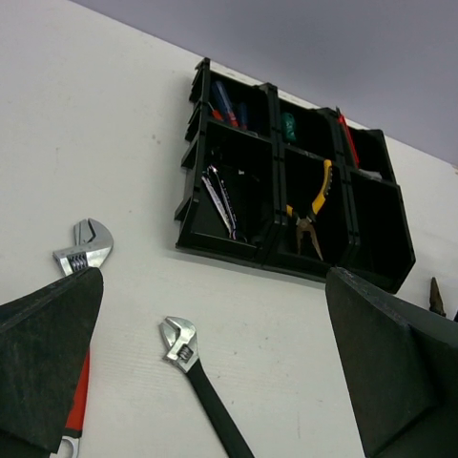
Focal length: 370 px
Camera's view: is leftward or rightward the way to push the pliers at column 304, row 224 so it ends up touching the wrench at column 177, row 331?
Leftward
Shove the wrench at column 177, row 331 toward the pliers at column 304, row 224: does it go left or right in this picture?
Right
Cropping slivers off the image's upper edge, which object is lost sooner, the pliers at column 304, row 224 or the wrench at column 177, row 331?
The pliers
Suppose a haze effect is added that grows stronger toward the top of the picture; which of the pliers at column 304, row 224 or the wrench at column 177, row 331 looks hazier?
The pliers
